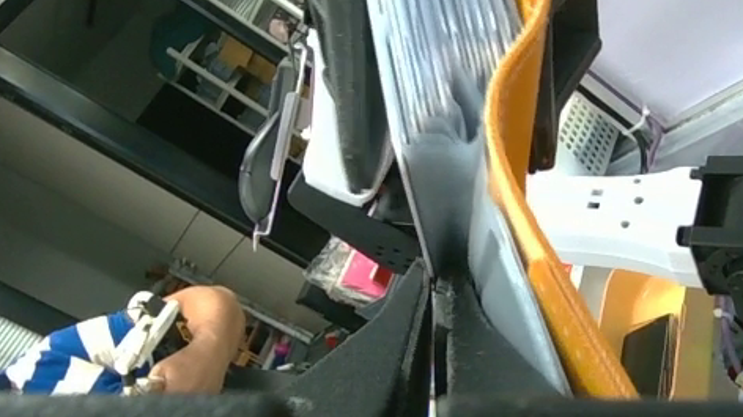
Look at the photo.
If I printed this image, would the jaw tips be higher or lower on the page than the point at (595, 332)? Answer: higher
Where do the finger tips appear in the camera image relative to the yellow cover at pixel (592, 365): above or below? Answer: above
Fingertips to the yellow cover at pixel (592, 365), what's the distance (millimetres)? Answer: 63
